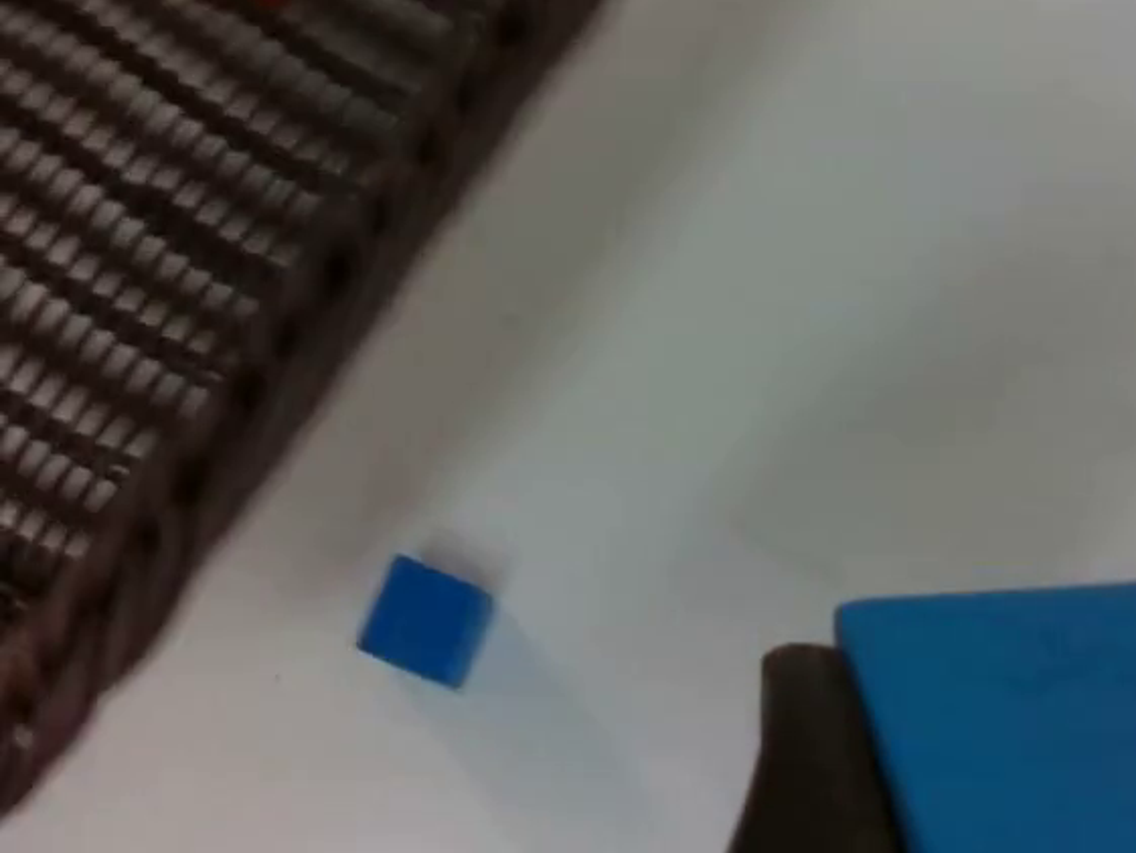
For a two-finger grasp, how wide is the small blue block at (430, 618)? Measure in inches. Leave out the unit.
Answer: 1.3
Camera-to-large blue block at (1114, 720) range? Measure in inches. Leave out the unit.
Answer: 4.0
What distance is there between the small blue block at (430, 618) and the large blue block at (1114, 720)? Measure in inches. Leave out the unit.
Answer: 10.6
